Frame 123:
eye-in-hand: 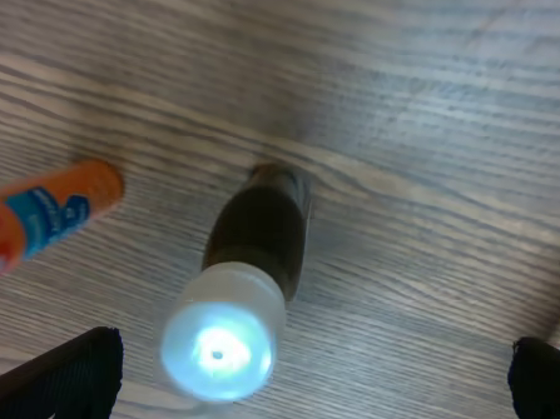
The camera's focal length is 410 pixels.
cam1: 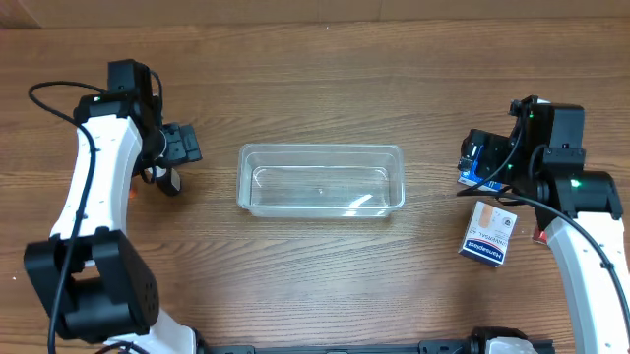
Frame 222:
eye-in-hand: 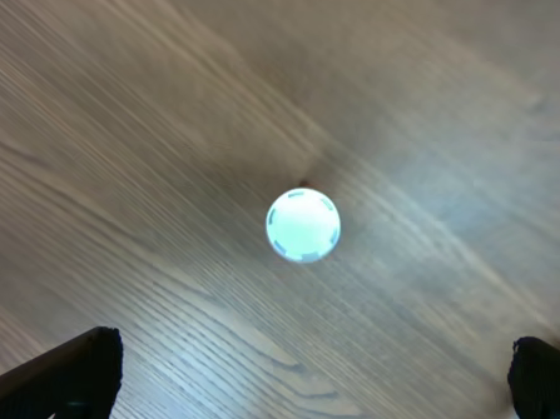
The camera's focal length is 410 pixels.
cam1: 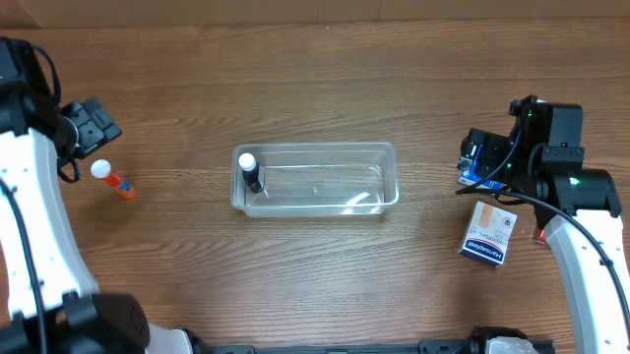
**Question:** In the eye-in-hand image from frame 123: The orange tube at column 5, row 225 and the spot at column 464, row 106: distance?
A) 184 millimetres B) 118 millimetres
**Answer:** A) 184 millimetres

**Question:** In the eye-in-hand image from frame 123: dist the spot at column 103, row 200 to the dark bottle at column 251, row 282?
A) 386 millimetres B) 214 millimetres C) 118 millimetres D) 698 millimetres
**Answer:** C) 118 millimetres

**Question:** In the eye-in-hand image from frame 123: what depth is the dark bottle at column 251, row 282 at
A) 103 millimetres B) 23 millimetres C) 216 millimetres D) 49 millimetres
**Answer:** A) 103 millimetres

